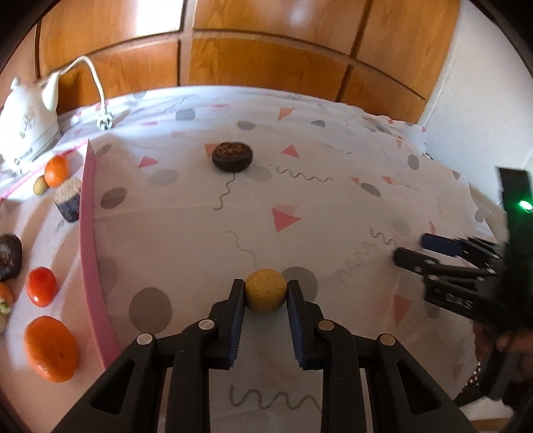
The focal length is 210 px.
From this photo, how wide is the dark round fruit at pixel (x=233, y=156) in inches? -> 1.7 in
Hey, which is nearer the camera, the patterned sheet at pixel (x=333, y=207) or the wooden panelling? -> The patterned sheet is closer.
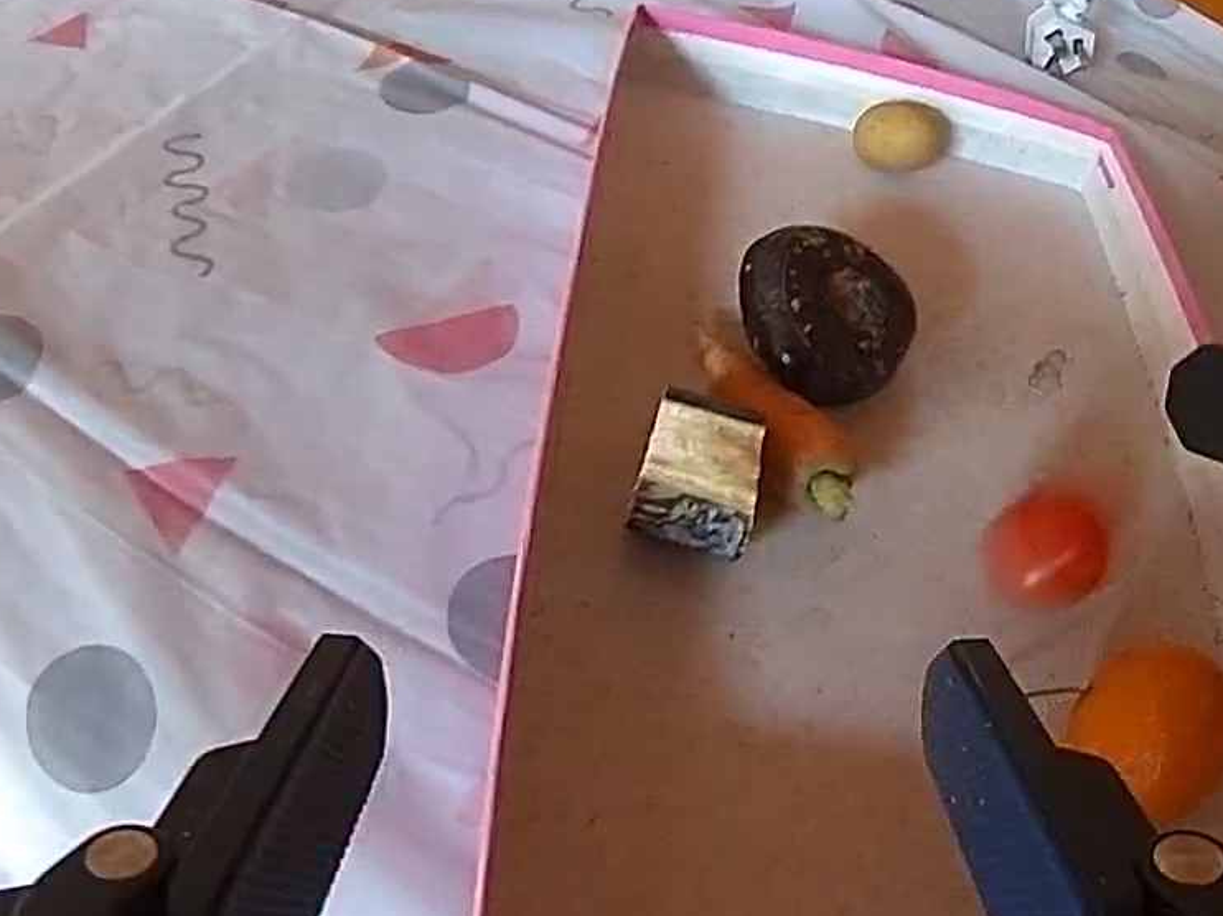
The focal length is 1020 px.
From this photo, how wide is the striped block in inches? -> 1.0 in
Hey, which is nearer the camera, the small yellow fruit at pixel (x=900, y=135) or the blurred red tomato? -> The blurred red tomato is closer.
